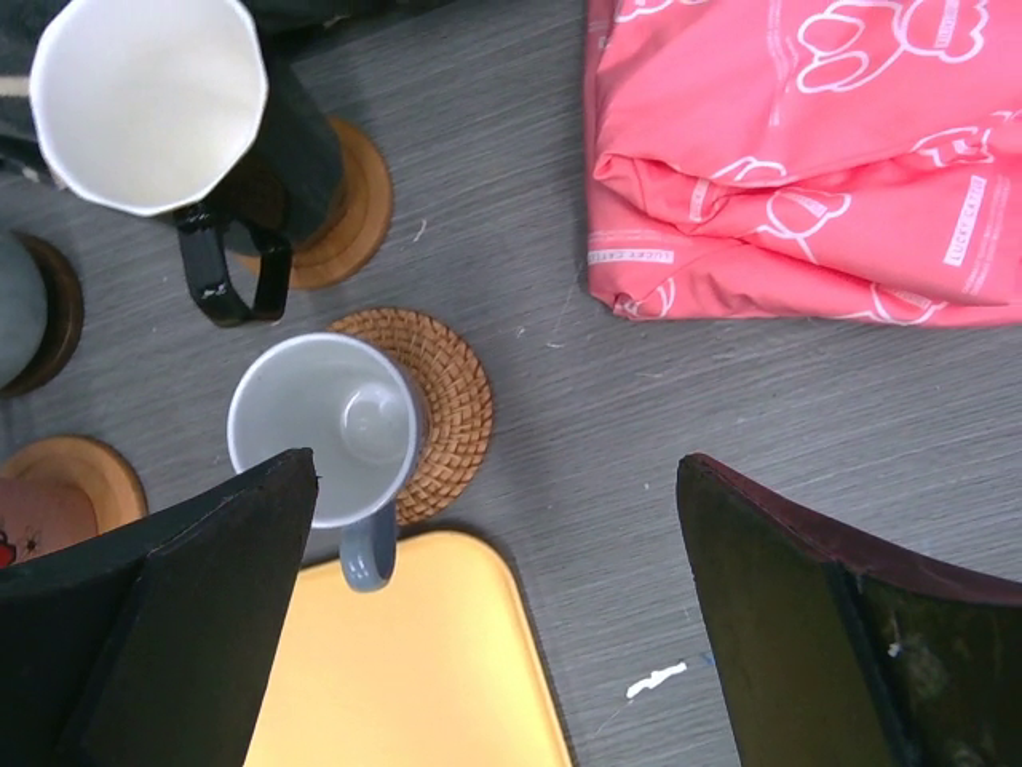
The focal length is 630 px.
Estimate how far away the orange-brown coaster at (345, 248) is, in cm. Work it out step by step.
True span ≈ 7.6 cm
Edges: (329, 285), (369, 140)
Span in pixels = √((369 - 329)² + (285 - 140)²) = 150 px
Depth = focal length × true span / span in pixels = 630 × 7.6 / 150 = 31.9 cm
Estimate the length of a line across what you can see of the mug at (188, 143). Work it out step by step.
True span ≈ 7.0 cm
Edges: (127, 211), (270, 56)
Span in pixels = √((270 - 127)² + (211 - 56)²) = 211 px
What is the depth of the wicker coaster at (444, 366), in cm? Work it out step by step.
True span ≈ 9.6 cm
Edges: (392, 309), (459, 492)
Span in pixels = √((459 - 392)² + (492 - 309)²) = 195 px
Depth = focal length × true span / span in pixels = 630 × 9.6 / 195 = 31.0 cm
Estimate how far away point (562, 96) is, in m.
0.313
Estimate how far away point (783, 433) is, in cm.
29.6
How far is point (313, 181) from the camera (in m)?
0.257
